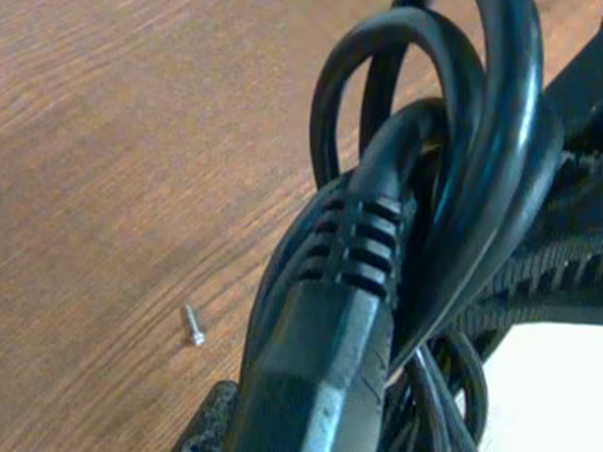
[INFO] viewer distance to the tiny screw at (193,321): 32.6 centimeters
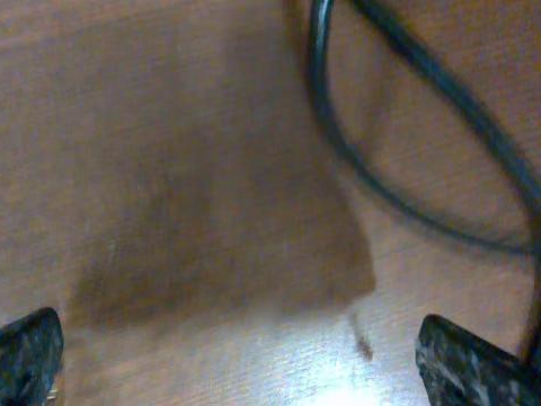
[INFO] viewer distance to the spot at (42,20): 9.1 centimeters
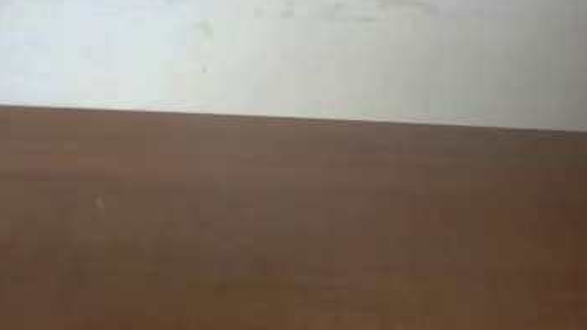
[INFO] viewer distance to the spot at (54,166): 50.2 centimeters
